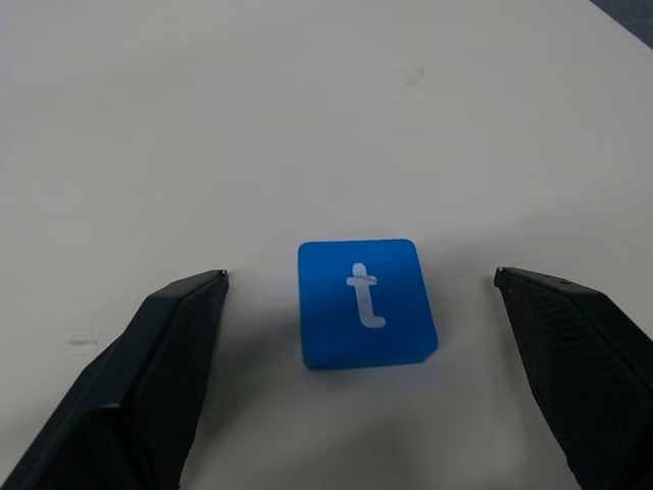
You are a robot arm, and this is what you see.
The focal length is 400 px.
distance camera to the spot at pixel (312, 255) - 10 cm
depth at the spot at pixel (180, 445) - 7 cm
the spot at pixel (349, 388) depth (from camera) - 9 cm
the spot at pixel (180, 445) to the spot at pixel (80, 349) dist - 4 cm
